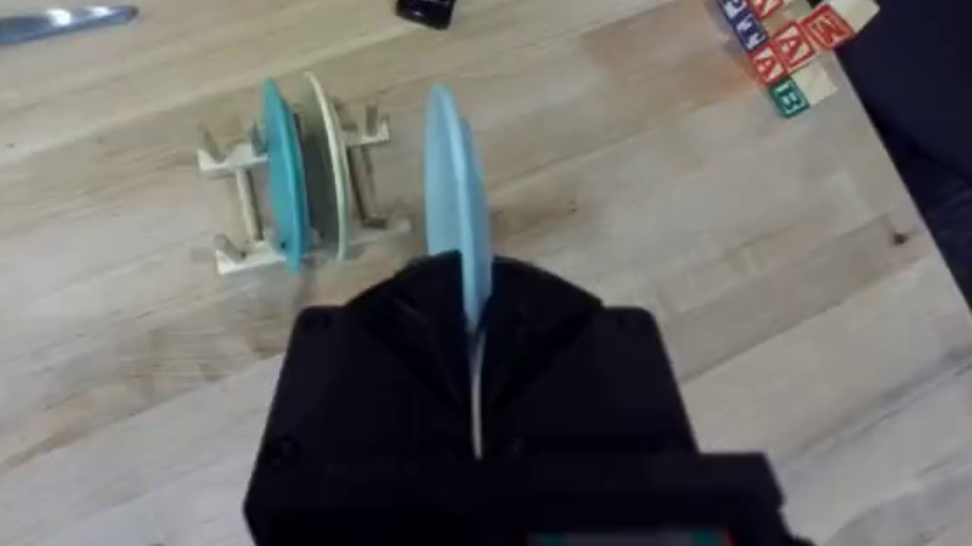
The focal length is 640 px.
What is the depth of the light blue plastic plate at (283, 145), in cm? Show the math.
Physical size ≈ 10.1 cm
Edge pixels: (276, 85), (296, 271)
Apparent size = √((296 − 276)² + (271 − 85)²) = 187 px
Distance = focal length × physical size ÷ apparent size = 640 × 10.1 ÷ 187 = 34.6 cm
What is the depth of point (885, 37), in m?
1.053
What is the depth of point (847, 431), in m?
0.477
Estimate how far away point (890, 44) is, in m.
1.051
